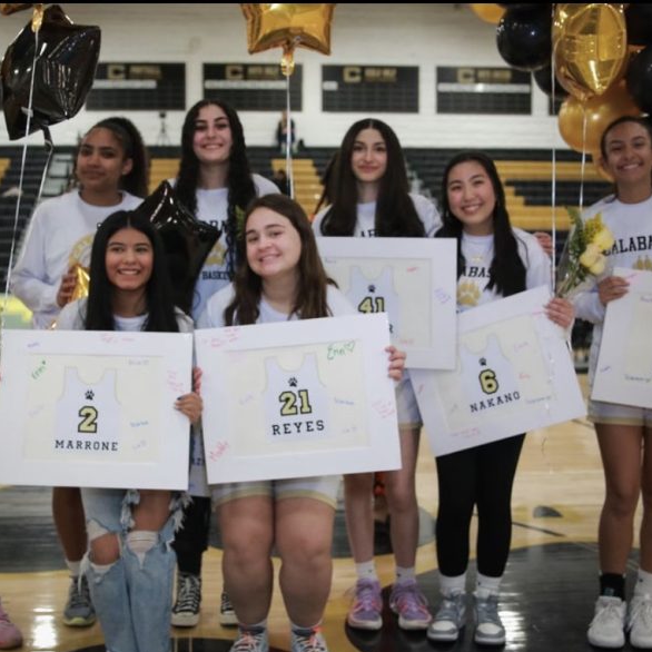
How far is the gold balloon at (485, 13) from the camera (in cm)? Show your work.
Opposite edges: (469, 5), (503, 15)
Actual span ≈ 14.6 cm
Span in pixels = sqrt((503 - 469)^2 + (15 - 5)^2) = 35 px
Focal length ≈ 950 px
Depth = focal length * actual span / span in pixels = 950 * 14.6 / 35 = 396.3 cm
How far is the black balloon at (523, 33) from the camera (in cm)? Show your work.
Opposite edges: (525, 4), (526, 71)
Actual span ≈ 22.7 cm
Span in pixels = sqrt((526 - 525)^2 + (71 - 4)^2) = 67 px
Depth = focal length * actual span / span in pixels = 950 * 22.7 / 67 = 321.9 cm
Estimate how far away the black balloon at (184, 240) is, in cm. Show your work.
Opposite edges: (145, 199), (190, 314)
Actual span ≈ 35.3 cm
Span in pixels = sqrt((190 - 145)^2 + (314 - 199)^2) = 123 px
Depth = focal length * actual span / span in pixels = 950 * 35.3 / 123 = 272.6 cm
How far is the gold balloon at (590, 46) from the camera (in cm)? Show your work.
Opposite edges: (585, 3), (585, 101)
Actual span ≈ 30.6 cm
Span in pixels = 101 - 3 = 98 px
Depth = focal length * actual span / span in pixels = 950 * 30.6 / 98 = 296.6 cm
